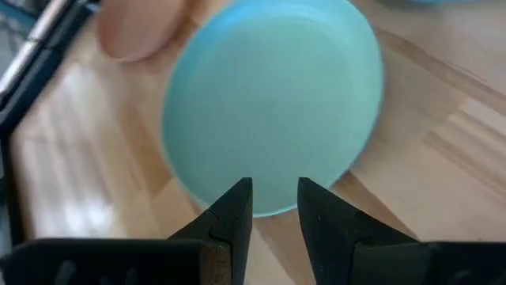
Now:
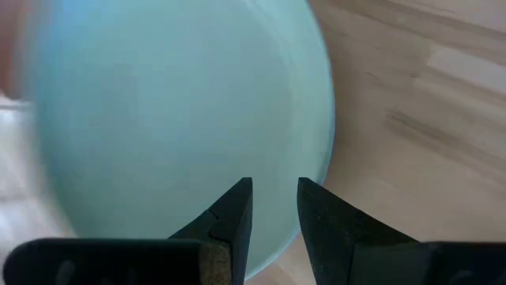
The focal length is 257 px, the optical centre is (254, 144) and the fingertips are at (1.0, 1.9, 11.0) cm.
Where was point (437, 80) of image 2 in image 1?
[465, 119]
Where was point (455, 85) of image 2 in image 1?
[476, 125]
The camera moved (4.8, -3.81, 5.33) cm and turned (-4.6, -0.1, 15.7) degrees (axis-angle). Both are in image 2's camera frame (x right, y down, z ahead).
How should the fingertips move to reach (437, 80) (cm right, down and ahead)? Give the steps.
In image 1: (465, 119)
Lens distortion: small
With the camera's turn undone = (465, 119) rotated by (4.6, 0.1, -15.7) degrees = (452, 40)
Shift in y = 40 - 80 = -40 px
Pixels from centre = 40 - 144 = -104 px
Depth = (focal length * move down - pixels from centre * move ahead) / shift = (257 * (-3.81) - (-104) * 5.33) / (-40) = (-979.17 - (-554.32)) / (-40) = -424.85 / (-40) = 10.6 cm
Right of the camera: about 7.7 cm
Down from the camera: about -2.7 cm
From the fingertips = (right, down, depth) - fingertips = (7.7, -2.7, 10.6) - (1.0, 1.9, 11.0) = (6.7, -4.6, -0.4) cm
Would closing now pinch that exact spot? no
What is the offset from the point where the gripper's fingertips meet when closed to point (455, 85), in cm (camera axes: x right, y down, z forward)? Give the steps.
In image 1: (476, 125)
Lens distortion: small
With the camera's turn undone = (476, 125) rotated by (4.6, 0.1, -15.7) degrees = (464, 43)
Shift in y = 43 - 85 = -42 px
Pixels from centre = 43 - 144 = -101 px
Depth = (focal length * move down - pixels from centre * move ahead) / shift = (257 * (-3.81) - (-101) * 5.33) / (-42) = (-979.17 - (-538.33)) / (-42) = -440.84 / (-42) = 10.5 cm
Right of the camera = (x - centre x) * depth / focal length = (455 - 254) * 10.5 / 257 = 8.2 cm
Down from the camera = (y - centre y) * depth / focal length = (85 - 144) * 10.5 / 257 = -2.4 cm
From the fingertips = (right, down, depth) - fingertips = (8.2, -2.4, 10.5) - (1.0, 1.9, 11.0) = (7.2, -4.3, -0.5) cm
Would closing now pinch that exact spot? no
